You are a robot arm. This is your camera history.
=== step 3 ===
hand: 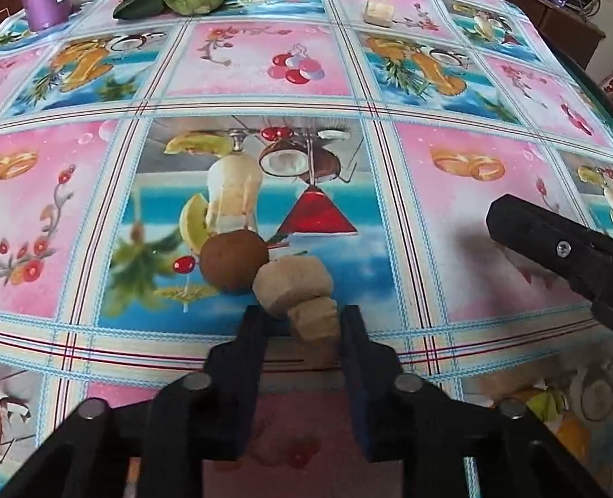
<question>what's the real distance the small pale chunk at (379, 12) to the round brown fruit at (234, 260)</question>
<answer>0.295 m</answer>
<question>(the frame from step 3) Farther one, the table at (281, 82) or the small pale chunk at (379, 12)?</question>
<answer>the small pale chunk</answer>
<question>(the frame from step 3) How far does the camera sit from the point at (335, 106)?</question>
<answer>0.204 m</answer>
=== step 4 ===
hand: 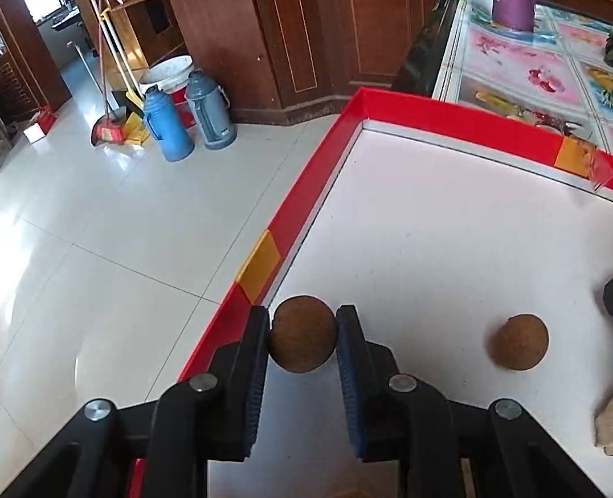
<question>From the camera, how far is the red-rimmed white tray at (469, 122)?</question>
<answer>0.174 m</answer>
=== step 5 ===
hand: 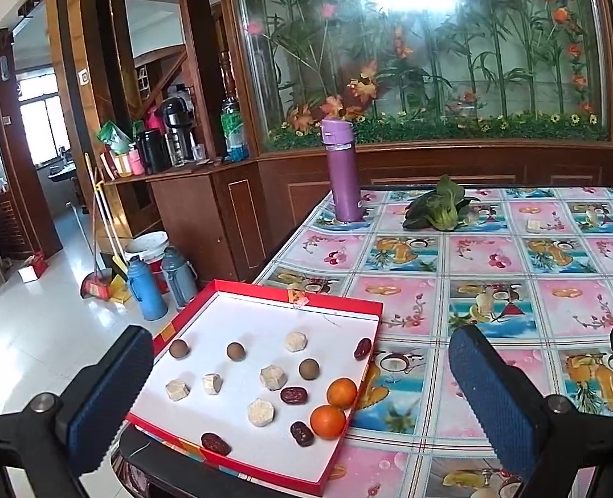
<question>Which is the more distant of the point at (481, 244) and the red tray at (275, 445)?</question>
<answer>the point at (481, 244)</answer>
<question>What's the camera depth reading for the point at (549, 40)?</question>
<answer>1.074 m</answer>
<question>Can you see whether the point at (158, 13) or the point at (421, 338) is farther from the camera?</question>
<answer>the point at (158, 13)</answer>
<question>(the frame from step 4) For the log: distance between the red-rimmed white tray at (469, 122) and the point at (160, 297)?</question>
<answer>1.110 m</answer>
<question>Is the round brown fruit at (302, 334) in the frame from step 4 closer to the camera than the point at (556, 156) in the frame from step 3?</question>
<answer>yes</answer>
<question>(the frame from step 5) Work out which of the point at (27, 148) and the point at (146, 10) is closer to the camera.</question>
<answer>the point at (27, 148)</answer>
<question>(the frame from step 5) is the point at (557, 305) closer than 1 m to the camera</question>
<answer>yes</answer>
